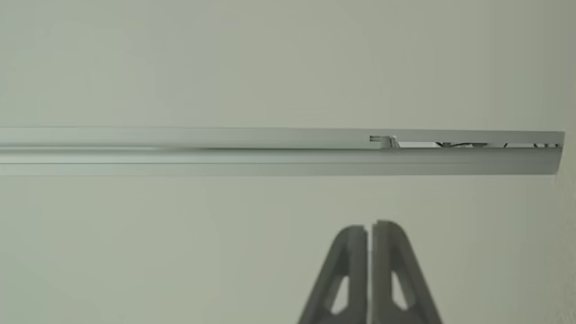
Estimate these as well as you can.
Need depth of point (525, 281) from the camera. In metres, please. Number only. 0.777
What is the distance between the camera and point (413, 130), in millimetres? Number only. 720
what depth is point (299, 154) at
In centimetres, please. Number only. 76.3
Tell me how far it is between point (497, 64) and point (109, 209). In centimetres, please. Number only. 58.1
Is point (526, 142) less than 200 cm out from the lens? yes
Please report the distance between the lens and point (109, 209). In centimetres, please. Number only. 82.9
